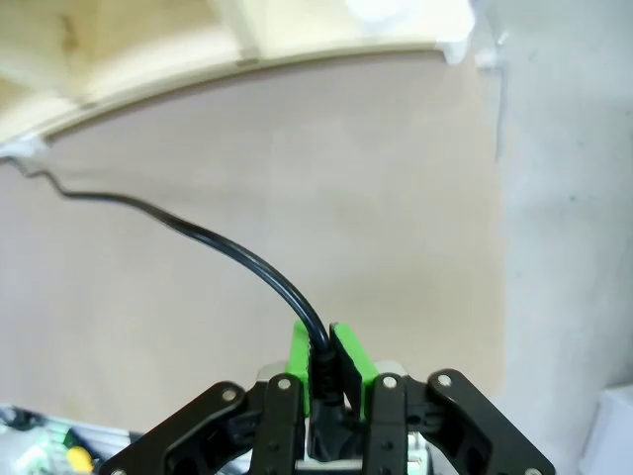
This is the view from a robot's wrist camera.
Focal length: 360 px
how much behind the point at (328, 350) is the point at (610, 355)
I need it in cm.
106.0 cm
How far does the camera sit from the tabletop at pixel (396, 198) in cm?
36.4 cm
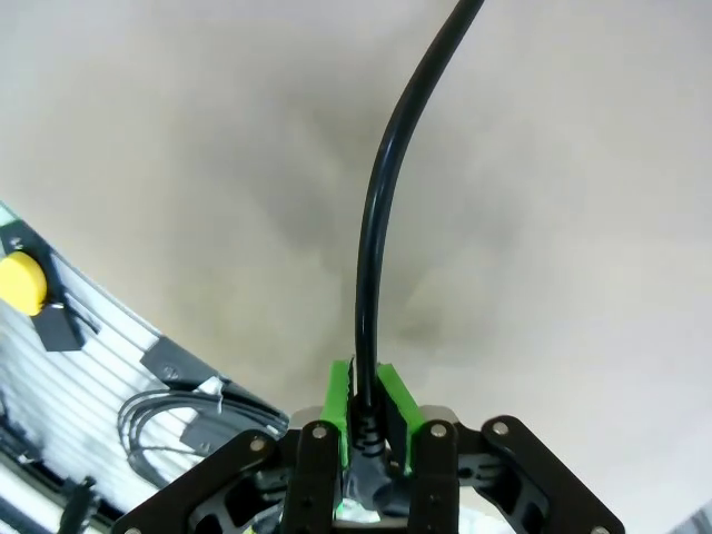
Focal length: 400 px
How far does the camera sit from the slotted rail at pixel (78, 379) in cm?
38.0 cm
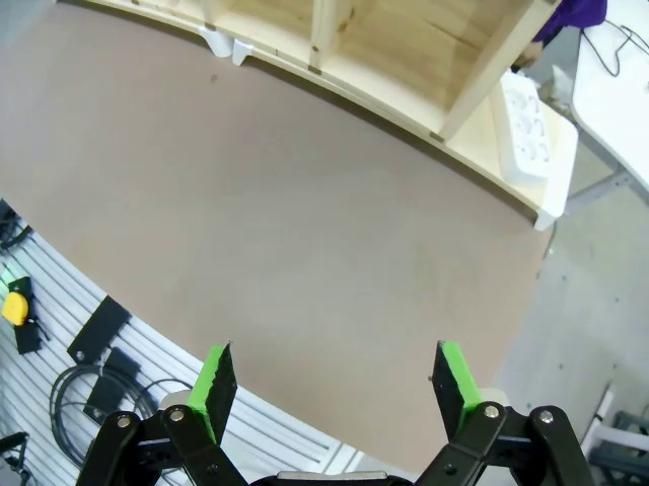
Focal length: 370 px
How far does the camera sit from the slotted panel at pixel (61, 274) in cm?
57.4 cm
